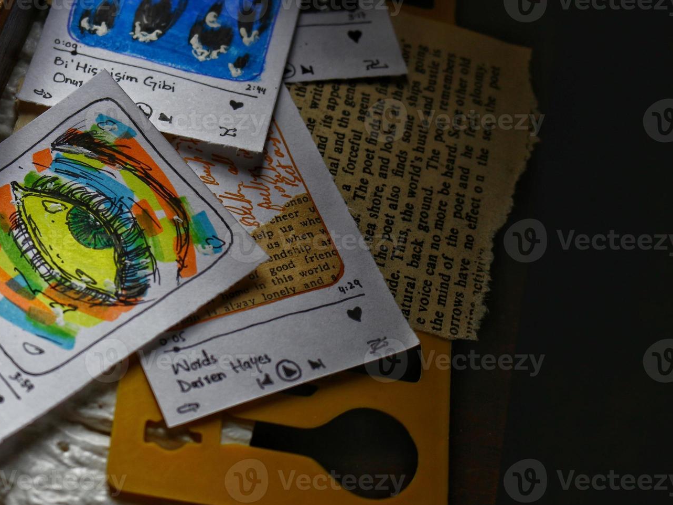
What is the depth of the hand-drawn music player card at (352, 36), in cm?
38.0
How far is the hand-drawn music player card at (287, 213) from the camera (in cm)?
35.0
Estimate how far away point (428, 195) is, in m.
0.371
